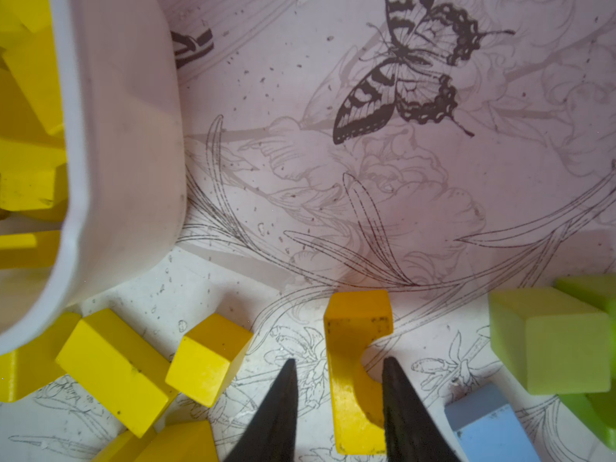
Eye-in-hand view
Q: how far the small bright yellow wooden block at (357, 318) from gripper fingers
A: 2.0 cm
